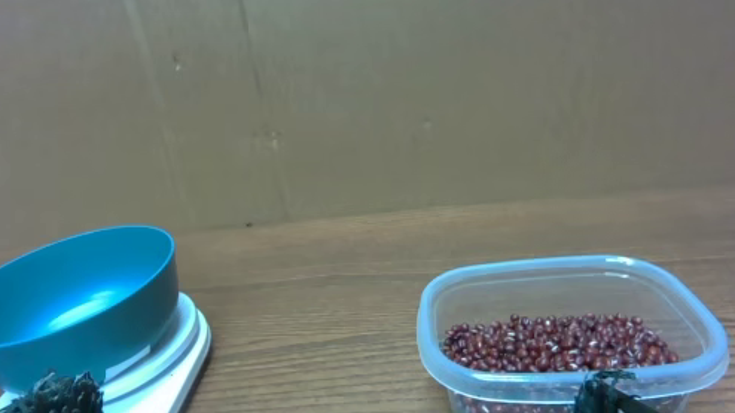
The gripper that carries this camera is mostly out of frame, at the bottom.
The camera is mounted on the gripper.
[INFO] lateral gap from the jaws to the white scale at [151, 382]: Left by 14 cm
[INFO] fingertips to the white scale along approach axis: 20 cm
[INFO] the blue bowl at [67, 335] side relative to gripper (left/right): Left
